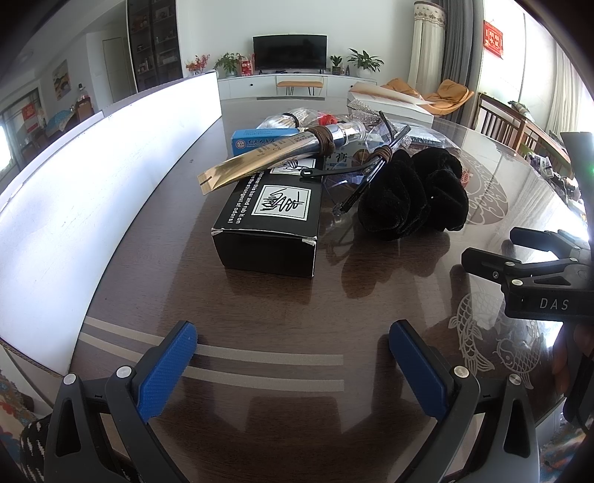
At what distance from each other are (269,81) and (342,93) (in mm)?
892

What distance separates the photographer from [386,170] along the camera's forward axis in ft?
0.417

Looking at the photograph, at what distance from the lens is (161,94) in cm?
17.8

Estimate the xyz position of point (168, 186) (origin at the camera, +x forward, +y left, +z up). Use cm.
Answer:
(21.5, 13.3, 7.8)

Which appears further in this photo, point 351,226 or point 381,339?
point 351,226

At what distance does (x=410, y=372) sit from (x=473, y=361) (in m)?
0.064

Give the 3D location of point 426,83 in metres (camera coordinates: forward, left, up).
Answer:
(1.729, -1.595, 2.048)

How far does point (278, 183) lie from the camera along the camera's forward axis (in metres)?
0.144

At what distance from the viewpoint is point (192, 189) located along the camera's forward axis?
0.680 ft

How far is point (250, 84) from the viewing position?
2182 mm

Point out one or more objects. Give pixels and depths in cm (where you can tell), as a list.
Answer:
- white panel [92, 178]
- black box [270, 219]: 12.1 cm
- blue box [259, 139]: 18.3 cm
- gold tube [267, 159]: 15.2 cm

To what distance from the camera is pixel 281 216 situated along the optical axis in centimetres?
12.3

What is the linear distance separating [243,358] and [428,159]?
0.727 ft

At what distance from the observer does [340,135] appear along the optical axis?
0.160 metres

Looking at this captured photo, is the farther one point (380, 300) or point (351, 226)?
point (351, 226)

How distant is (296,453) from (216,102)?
504 mm

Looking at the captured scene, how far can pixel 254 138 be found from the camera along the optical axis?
182 millimetres

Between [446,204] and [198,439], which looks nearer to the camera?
[198,439]
